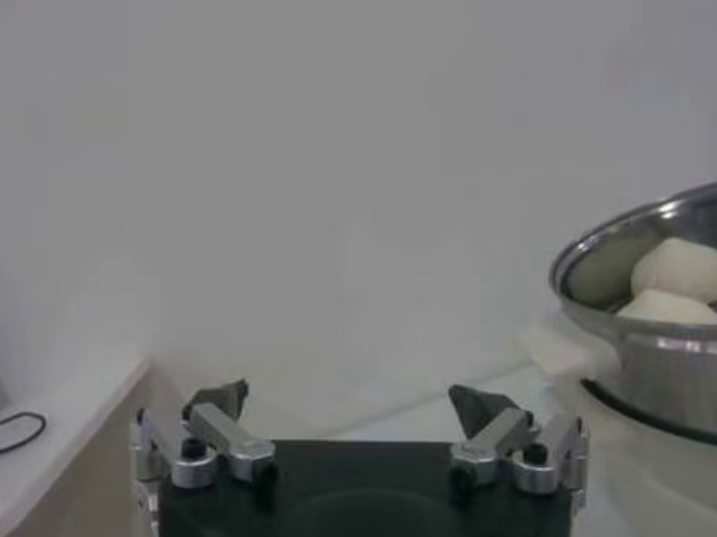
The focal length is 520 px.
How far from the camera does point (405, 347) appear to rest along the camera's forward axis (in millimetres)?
724

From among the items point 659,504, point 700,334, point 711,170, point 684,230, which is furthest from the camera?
point 711,170

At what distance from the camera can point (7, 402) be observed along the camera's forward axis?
2.337 ft

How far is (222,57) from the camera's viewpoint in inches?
25.08

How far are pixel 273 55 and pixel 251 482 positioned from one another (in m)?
0.595

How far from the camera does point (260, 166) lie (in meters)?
0.666

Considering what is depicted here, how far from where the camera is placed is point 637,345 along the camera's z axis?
313 mm

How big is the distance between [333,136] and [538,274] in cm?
33.0

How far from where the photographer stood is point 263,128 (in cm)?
65.7

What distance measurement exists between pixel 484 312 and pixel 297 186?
0.306 meters

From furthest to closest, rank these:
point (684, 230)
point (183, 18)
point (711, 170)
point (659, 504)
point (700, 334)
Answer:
1. point (711, 170)
2. point (183, 18)
3. point (684, 230)
4. point (659, 504)
5. point (700, 334)

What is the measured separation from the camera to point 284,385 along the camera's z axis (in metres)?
0.728

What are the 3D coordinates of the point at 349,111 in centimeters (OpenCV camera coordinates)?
(-1.3, -20.0, 65.7)

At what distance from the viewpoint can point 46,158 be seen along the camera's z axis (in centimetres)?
65.2

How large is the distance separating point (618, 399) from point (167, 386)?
584 mm

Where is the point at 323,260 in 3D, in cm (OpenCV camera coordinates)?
(-4.8, -1.1, 69.5)

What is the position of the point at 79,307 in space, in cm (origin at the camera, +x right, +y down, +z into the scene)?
(-38.6, 5.4, 69.4)

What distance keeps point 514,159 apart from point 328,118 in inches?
9.64

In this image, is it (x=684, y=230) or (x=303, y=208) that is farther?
(x=303, y=208)

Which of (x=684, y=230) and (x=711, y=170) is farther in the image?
(x=711, y=170)

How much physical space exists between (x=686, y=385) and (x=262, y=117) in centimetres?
53.7

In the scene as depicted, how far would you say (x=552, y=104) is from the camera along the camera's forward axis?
66.3cm

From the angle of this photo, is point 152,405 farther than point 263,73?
Yes
